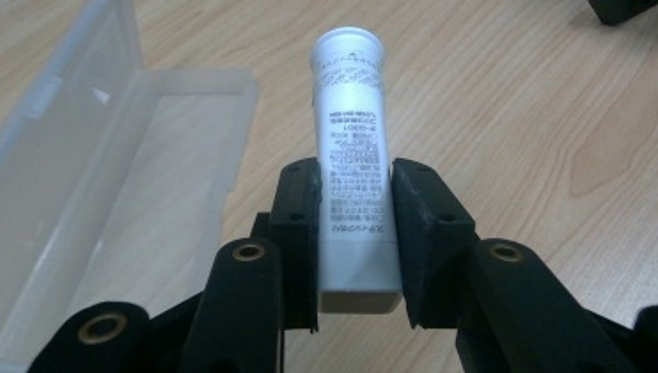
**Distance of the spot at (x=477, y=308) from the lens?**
I'd say 7.3 cm.

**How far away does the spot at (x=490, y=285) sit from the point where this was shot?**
Somewhere near 6.5 cm.

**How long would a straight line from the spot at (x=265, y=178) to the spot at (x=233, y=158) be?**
It comes to 2.4 cm.

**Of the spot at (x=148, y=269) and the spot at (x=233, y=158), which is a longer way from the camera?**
The spot at (x=233, y=158) sits farther back.

